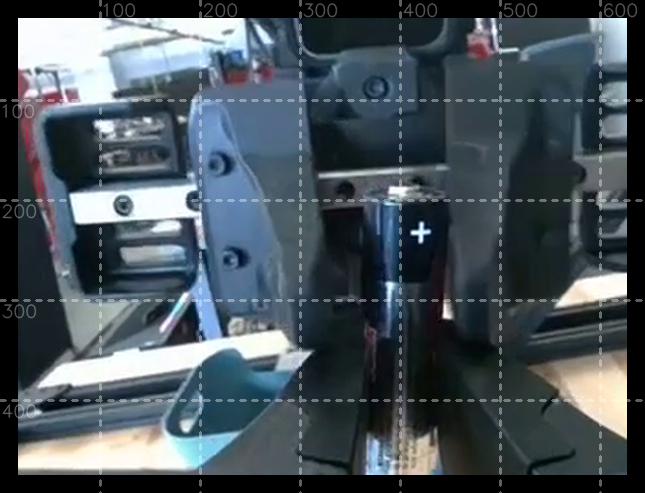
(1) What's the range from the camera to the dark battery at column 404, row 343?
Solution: 9 cm
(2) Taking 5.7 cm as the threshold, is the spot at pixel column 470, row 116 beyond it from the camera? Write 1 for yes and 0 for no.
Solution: 1
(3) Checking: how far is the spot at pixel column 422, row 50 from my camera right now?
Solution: 17 cm
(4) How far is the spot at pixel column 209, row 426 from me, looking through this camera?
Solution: 48 cm
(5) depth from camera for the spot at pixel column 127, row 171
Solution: 17 cm
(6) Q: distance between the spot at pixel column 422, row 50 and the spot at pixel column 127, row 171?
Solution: 9 cm
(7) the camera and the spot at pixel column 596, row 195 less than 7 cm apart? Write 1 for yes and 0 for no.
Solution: 0
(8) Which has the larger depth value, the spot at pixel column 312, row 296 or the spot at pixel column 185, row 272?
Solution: The spot at pixel column 185, row 272
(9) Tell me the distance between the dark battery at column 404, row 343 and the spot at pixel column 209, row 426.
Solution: 42 cm
